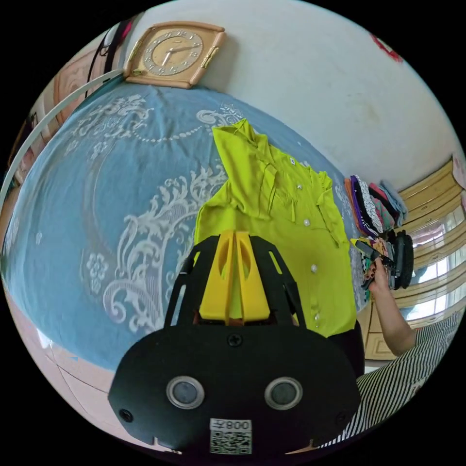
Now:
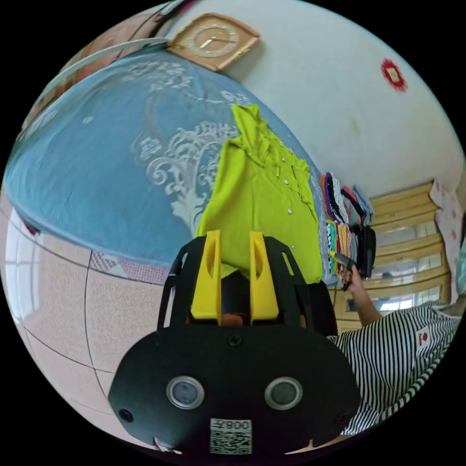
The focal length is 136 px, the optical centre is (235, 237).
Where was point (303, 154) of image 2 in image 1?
[321, 162]
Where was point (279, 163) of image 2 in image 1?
[294, 196]
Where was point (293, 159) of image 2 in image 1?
[312, 177]
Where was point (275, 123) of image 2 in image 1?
[280, 132]
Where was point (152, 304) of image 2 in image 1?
hidden
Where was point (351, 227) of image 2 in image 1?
[385, 233]
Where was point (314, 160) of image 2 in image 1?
[334, 164]
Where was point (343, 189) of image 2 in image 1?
[371, 188]
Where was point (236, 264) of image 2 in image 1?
hidden
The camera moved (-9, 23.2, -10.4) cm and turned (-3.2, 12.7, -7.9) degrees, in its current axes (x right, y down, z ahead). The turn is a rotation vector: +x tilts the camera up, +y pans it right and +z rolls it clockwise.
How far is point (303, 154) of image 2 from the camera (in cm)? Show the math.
Match in image 1: (321, 162)
Lens distortion: too large to triangulate
Depth ≈ 106.3 cm
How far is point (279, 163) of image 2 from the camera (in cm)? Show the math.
Match in image 1: (294, 196)
Lens distortion: too large to triangulate
Depth ≈ 68.1 cm
